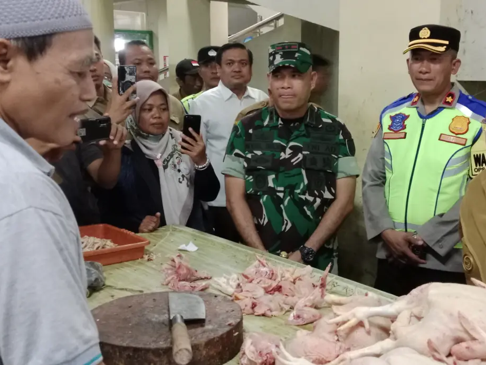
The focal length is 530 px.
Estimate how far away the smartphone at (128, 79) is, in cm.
206.7
